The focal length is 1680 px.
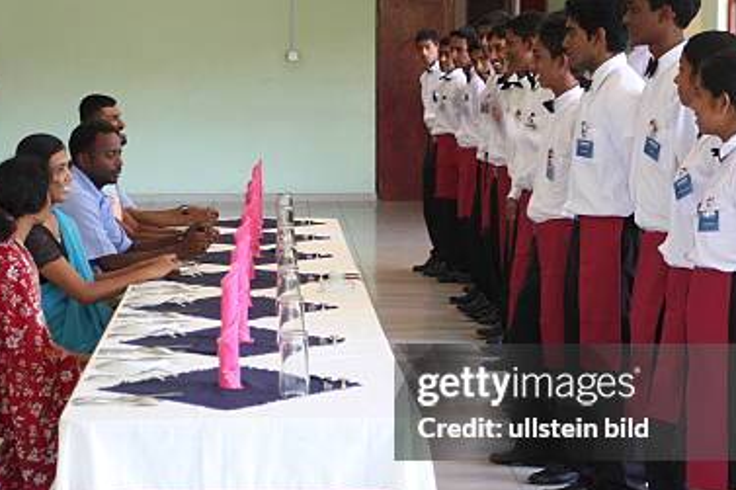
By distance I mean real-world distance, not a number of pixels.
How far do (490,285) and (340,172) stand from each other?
7056mm

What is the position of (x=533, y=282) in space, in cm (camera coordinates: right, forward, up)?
(63, 643, -14)

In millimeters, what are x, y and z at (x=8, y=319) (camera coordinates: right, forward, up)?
(-990, 4576, -204)

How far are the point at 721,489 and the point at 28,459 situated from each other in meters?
1.88

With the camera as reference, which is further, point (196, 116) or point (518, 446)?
point (196, 116)

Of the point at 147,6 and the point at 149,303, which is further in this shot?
the point at 147,6

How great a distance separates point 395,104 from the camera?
16272 millimetres

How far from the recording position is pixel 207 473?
362cm

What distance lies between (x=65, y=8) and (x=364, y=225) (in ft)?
12.7

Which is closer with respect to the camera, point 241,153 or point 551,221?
point 551,221

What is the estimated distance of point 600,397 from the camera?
20.4 feet

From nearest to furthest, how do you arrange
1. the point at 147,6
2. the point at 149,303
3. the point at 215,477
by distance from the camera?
the point at 215,477 → the point at 149,303 → the point at 147,6

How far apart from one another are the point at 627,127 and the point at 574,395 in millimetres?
1302

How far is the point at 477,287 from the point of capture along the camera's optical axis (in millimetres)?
9829

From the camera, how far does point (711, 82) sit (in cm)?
436

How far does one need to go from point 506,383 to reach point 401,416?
12.1ft

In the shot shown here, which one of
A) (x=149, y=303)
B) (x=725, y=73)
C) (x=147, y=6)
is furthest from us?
(x=147, y=6)

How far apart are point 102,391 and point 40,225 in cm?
146

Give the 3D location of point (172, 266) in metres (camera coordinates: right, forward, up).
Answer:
(-0.65, 5.56, -0.07)

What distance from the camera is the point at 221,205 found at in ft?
51.6

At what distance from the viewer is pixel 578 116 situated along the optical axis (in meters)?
5.71

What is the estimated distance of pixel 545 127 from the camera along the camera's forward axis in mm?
6883

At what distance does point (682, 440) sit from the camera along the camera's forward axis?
480 centimetres
